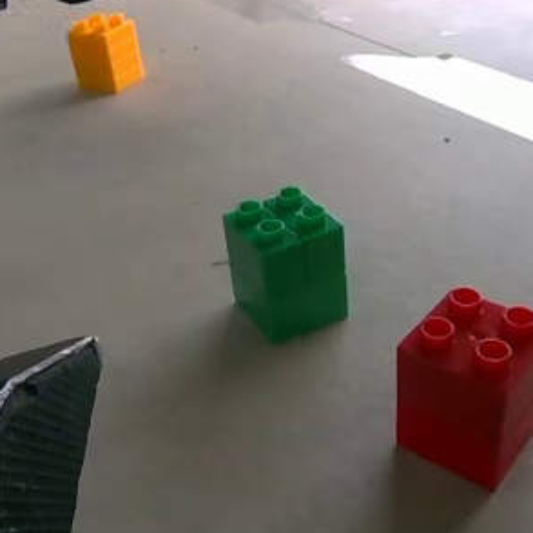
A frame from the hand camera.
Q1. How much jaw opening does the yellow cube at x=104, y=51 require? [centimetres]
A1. Around 4.3 cm.

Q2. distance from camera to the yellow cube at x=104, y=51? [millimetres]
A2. Around 435 mm.

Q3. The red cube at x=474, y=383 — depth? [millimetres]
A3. Around 174 mm.

